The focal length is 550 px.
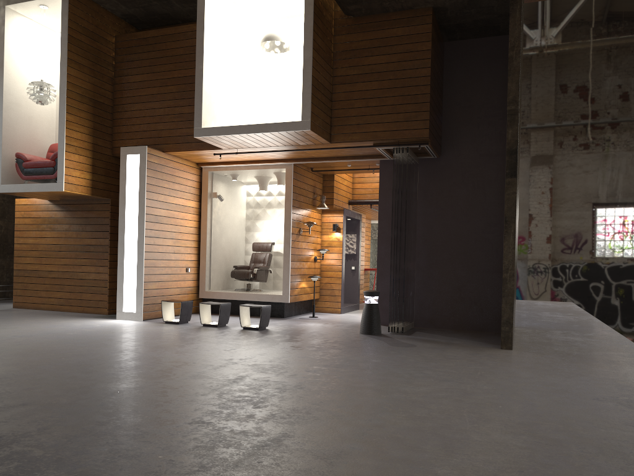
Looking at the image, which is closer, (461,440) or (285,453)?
(285,453)

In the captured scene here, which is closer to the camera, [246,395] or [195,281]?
[246,395]

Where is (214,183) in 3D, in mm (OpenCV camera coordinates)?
(-2139, -1716, 11449)

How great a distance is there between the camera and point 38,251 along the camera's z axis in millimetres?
11137

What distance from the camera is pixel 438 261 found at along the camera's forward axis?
31.9 ft

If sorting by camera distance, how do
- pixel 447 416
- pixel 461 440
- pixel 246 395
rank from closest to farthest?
pixel 461 440
pixel 447 416
pixel 246 395

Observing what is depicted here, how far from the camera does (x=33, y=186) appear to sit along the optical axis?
31.7 feet

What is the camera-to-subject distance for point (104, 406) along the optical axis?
4059 millimetres

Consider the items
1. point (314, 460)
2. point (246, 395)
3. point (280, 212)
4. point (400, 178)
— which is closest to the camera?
point (314, 460)

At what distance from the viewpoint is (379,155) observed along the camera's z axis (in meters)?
9.80

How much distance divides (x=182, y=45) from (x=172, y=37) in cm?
28

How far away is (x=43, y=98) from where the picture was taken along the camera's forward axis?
9.78 meters

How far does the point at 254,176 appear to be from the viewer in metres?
11.8

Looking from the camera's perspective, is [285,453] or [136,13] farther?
[136,13]

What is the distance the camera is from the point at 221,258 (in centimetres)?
1181

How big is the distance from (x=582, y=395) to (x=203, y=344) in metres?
4.47

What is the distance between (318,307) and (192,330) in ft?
13.6

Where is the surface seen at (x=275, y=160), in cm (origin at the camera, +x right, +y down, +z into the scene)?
(-79, -202, 1051)

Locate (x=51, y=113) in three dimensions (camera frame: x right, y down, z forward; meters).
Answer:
(-5.30, -3.04, 10.95)

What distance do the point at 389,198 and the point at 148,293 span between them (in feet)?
15.3

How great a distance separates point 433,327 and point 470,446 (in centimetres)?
647

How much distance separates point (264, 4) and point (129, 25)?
304cm

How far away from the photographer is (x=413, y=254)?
30.9ft
